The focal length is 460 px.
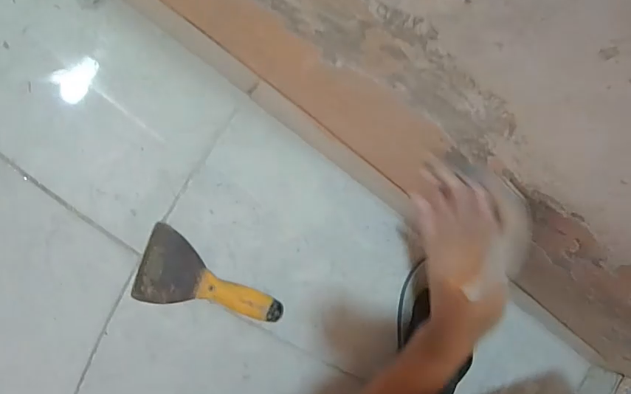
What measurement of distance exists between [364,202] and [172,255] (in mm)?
248

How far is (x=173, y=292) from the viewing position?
0.508 metres

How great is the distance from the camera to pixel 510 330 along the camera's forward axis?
2.162 ft

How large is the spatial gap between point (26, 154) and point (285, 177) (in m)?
0.324

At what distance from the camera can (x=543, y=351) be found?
26.90 inches

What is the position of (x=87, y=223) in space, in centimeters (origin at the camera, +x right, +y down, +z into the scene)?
(-26.8, 2.3, 48.1)

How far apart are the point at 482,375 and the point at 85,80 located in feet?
2.286

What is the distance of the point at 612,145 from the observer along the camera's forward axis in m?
0.204

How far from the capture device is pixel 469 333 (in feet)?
1.295

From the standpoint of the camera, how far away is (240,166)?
53.6 centimetres

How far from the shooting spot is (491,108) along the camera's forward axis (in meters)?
0.254

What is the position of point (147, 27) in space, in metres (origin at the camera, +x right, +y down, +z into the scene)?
(-0.205, -0.201, 0.487)

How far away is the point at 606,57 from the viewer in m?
0.158

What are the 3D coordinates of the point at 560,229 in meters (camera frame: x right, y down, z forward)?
(0.199, 0.024, 0.332)

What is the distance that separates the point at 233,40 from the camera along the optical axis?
1.334 ft
